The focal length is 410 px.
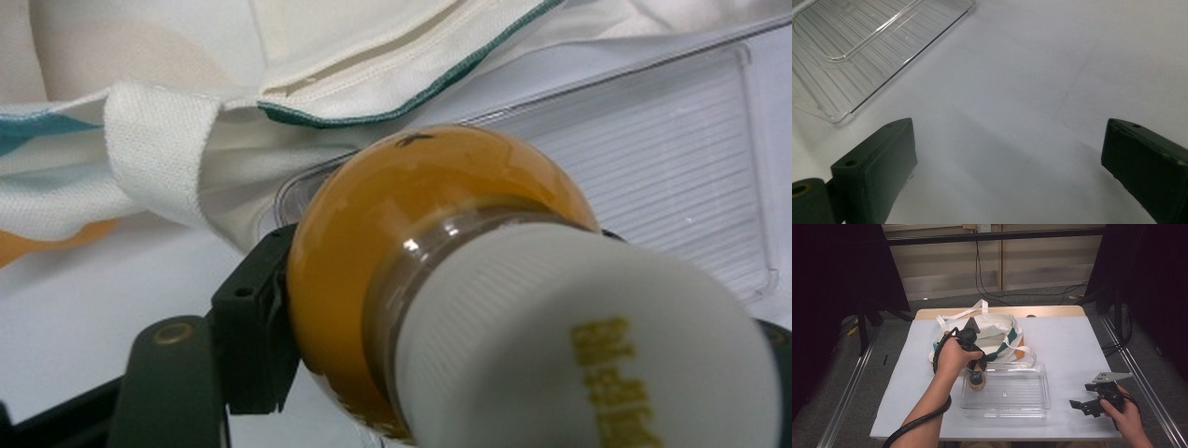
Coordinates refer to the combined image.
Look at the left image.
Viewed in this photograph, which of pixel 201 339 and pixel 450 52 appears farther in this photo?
pixel 450 52

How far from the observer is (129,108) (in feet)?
0.31

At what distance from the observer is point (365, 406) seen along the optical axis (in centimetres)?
8.5

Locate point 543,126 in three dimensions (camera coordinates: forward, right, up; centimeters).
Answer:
(20.7, 7.5, 5.0)

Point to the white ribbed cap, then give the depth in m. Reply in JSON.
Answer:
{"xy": [579, 343], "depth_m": 0.048}

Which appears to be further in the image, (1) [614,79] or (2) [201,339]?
(1) [614,79]

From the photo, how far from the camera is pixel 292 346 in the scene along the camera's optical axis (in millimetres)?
96

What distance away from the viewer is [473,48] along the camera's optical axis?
0.12 m

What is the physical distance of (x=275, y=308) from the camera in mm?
89

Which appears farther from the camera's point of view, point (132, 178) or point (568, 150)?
point (568, 150)

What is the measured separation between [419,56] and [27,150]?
0.13m

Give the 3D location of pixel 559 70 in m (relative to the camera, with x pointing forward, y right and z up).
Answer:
(0.205, 0.083, 0.078)

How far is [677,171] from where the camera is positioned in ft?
0.74

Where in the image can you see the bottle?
(421,272)

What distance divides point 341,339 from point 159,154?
61mm

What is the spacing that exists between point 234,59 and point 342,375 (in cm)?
15.1

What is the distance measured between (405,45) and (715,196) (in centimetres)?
20.9

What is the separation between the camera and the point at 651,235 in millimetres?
228

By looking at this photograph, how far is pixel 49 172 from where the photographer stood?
0.379 ft
